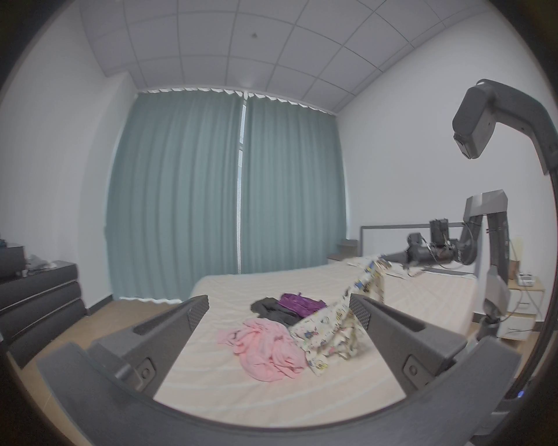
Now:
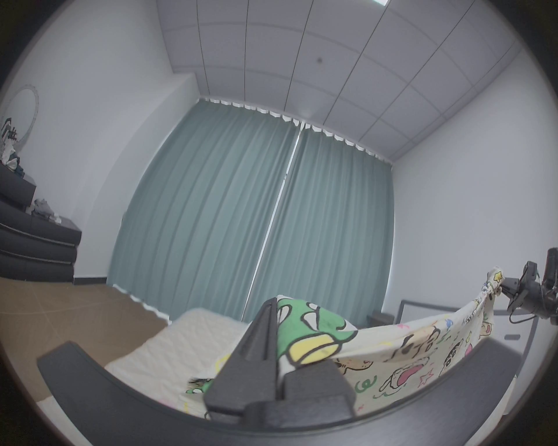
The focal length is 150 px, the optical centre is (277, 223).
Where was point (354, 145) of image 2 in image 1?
[298, 104]
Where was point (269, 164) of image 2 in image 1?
[223, 140]
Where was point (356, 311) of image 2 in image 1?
[326, 243]
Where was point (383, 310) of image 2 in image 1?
[348, 237]
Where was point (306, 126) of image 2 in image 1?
[250, 95]
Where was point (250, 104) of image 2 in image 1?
[190, 86]
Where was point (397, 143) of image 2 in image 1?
[337, 97]
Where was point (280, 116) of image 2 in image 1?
[222, 90]
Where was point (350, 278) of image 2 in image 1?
[315, 219]
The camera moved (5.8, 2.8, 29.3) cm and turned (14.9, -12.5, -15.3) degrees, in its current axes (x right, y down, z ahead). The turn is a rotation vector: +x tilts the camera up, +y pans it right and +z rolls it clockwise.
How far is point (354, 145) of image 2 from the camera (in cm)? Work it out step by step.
Same point in image 1: (298, 104)
Lens distortion: too large to triangulate
Depth ~ 199.6 cm
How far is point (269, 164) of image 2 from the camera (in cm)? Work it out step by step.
Same point in image 1: (223, 140)
Lens distortion: too large to triangulate
Depth ~ 167.2 cm
